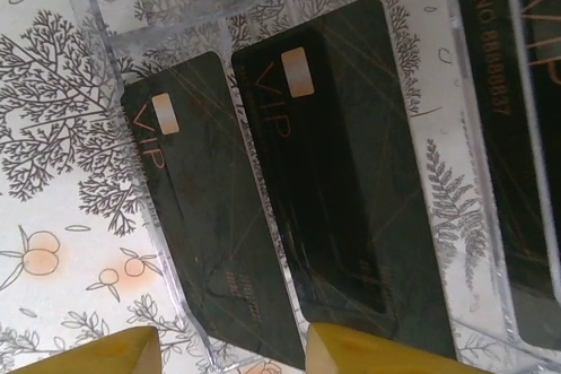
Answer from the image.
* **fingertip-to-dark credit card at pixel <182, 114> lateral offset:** left by 0.5 inches
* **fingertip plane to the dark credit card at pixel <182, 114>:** 1.7 inches
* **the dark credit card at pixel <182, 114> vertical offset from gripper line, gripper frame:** up by 1.5 inches
